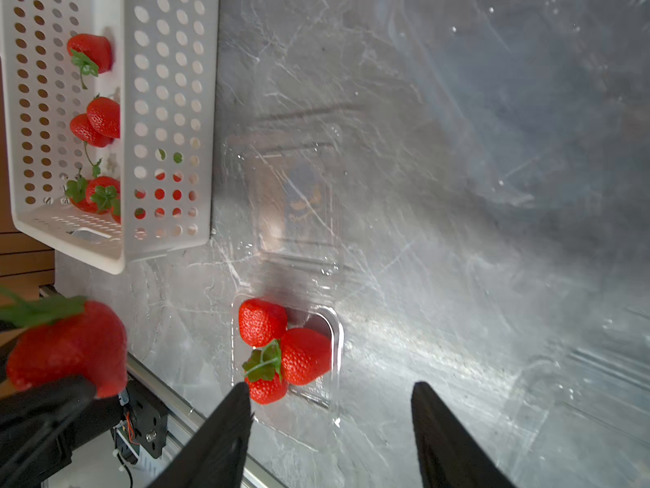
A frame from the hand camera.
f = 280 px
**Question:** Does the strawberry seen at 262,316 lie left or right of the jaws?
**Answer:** Looks like left.

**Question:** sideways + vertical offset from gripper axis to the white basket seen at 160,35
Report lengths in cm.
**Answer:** You'd move 13.3 centimetres to the left and 12.5 centimetres up.

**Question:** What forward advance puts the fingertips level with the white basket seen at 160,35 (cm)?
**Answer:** 19.0 centimetres more.

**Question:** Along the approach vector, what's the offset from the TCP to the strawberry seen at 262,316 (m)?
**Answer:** Close to 0.099 metres.

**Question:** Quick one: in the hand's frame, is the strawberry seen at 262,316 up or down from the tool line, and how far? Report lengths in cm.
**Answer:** The gripper's vertical error to the strawberry seen at 262,316, expressed in its own frame, is 5.3 centimetres down.

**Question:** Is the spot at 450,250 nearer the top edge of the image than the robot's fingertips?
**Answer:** Yes.

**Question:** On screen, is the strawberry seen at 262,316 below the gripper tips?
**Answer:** No.

